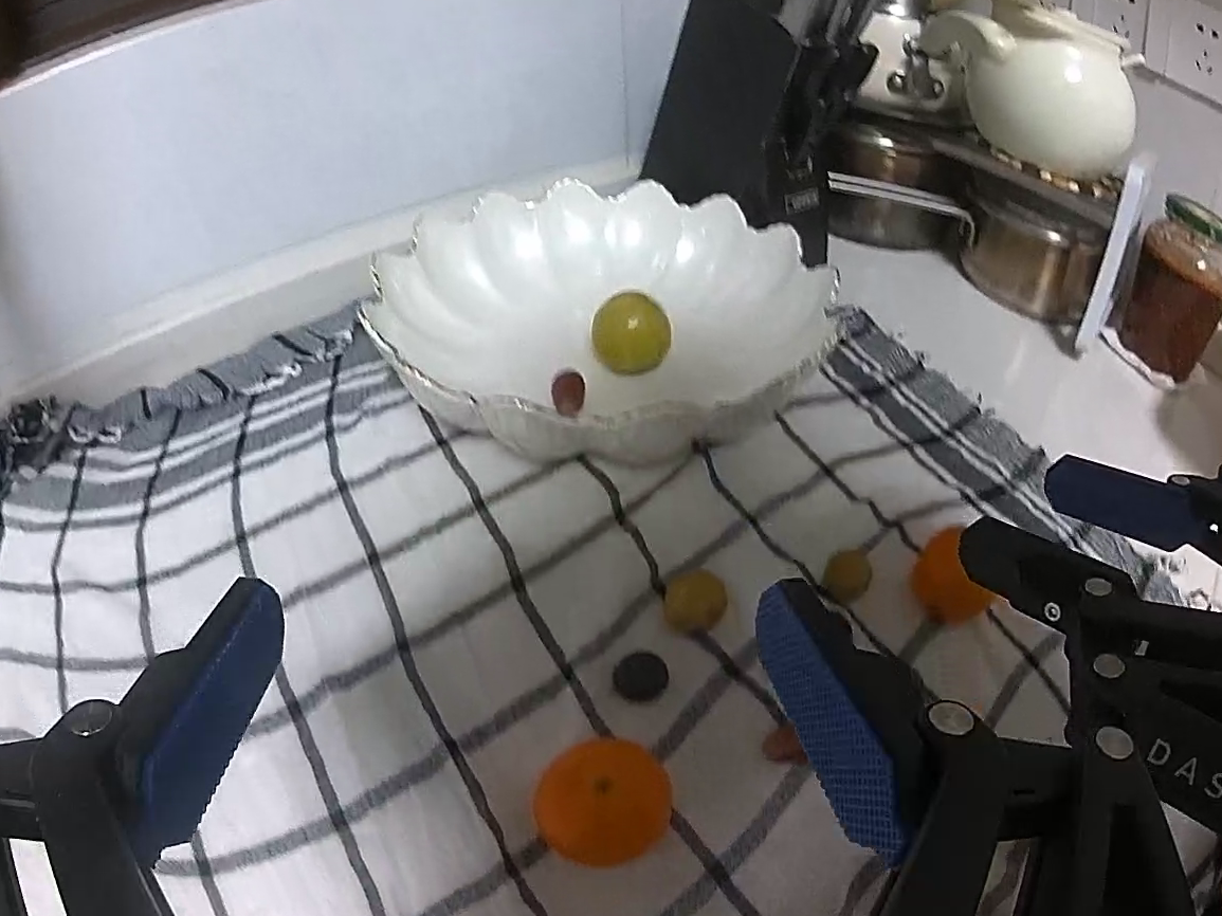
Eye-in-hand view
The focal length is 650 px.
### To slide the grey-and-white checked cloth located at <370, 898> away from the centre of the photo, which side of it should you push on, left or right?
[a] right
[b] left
[a] right

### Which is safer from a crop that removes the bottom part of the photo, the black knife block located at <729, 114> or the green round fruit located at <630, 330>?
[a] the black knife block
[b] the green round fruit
[a] the black knife block

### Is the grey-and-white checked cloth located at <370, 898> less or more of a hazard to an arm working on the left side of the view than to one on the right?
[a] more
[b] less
[a] more

